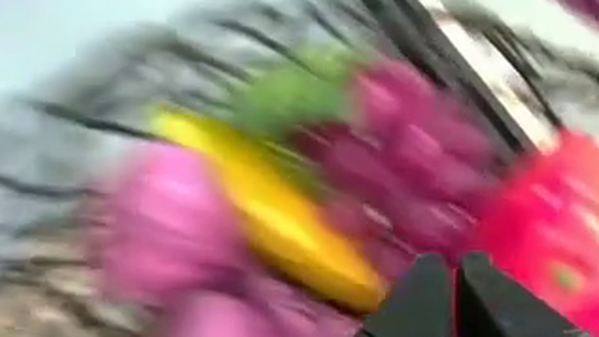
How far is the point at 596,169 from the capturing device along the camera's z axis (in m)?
0.154

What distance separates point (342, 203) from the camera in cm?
19.3

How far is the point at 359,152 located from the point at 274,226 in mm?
34

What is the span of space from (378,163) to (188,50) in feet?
0.556

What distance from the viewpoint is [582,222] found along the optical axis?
0.147m

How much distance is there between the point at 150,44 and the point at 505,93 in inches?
7.19

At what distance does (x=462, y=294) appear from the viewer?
0.089 m

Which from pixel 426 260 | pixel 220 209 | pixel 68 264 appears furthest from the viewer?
pixel 68 264

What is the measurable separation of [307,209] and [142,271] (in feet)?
0.168

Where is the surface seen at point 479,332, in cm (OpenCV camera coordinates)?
(2.4, 2.2, 8.1)

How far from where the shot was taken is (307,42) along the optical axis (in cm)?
32.8

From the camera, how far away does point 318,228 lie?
0.632 feet

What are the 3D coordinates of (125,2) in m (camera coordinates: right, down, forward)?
(-0.086, -0.084, 0.334)

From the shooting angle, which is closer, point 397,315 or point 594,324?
point 397,315

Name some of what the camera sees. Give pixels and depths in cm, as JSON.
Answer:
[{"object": "red fruit", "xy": [571, 231], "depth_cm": 14.6}]

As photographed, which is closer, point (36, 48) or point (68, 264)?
point (68, 264)

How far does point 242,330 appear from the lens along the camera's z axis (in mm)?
182

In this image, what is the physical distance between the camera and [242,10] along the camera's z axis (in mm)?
334
